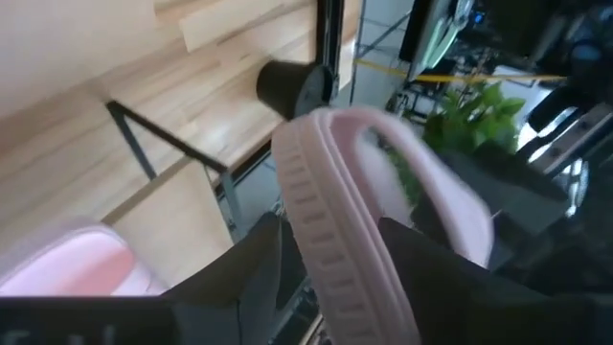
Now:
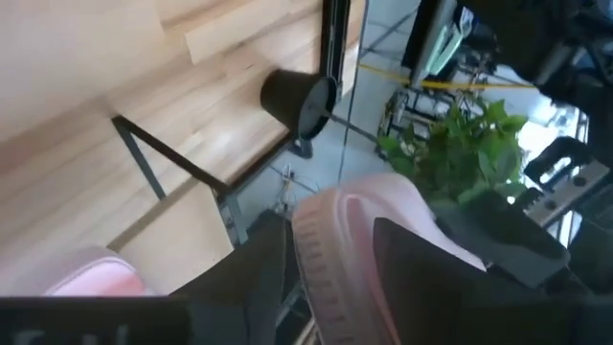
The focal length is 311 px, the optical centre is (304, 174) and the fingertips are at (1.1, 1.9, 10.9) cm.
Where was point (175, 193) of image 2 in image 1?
[168, 171]
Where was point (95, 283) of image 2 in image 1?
[83, 253]
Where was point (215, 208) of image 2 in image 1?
[210, 194]
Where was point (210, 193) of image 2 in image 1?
[204, 175]
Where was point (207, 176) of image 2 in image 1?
[200, 156]
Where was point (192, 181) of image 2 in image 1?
[186, 159]
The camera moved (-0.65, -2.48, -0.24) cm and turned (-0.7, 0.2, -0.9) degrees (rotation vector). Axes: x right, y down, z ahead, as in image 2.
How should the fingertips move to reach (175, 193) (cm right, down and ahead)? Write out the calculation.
Match in image 1: (168, 171)
Lens distortion: small
With the camera's turn undone = (168, 171) rotated by (0.7, -0.2, 0.9) degrees = (167, 165)
Shift in y = 165 - 193 = -28 px
Pixels from centre = 165 - 174 = -9 px
Depth = (focal length · move down - pixels from centre · move ahead) / shift = (311 · (-2.48) - (-9) · (-0.24)) / (-28) = (-771.28 - 2.16) / (-28) = -773.44 / (-28) = 27.6 cm
Right of the camera = (x - centre x) · depth / focal length = (175 - 304) · 27.6 / 311 = -11.4 cm
Down from the camera = (y - centre y) · depth / focal length = (193 - 174) · 27.6 / 311 = 1.7 cm
Offset = (right, down, depth) - fingertips = (-11.4, 1.7, 27.6) - (1.1, 1.9, 10.9) = (-12.5, -0.2, 16.7) cm
If I closed now, would that point be between the fingertips? no
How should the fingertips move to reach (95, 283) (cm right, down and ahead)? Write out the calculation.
Match in image 1: (83, 253)
Lens distortion: small
With the camera's turn undone = (83, 253) rotated by (0.7, -0.2, 0.9) degrees = (81, 246)
Shift in y = 246 - 283 = -37 px
Pixels from centre = 246 - 174 = 72 px
Depth = (focal length · move down - pixels from centre · move ahead) / shift = (311 · (-2.48) - 72 · (-0.24)) / (-37) = (-771.28 - (-17.28)) / (-37) = -754 / (-37) = 20.4 cm
Right of the camera ≈ -13.9 cm
Down from the camera ≈ 7.2 cm
Offset = (right, down, depth) - fingertips = (-13.9, 7.2, 20.4) - (1.1, 1.9, 10.9) = (-15.0, 5.3, 9.5) cm
If I closed now, would that point be between the fingertips? no
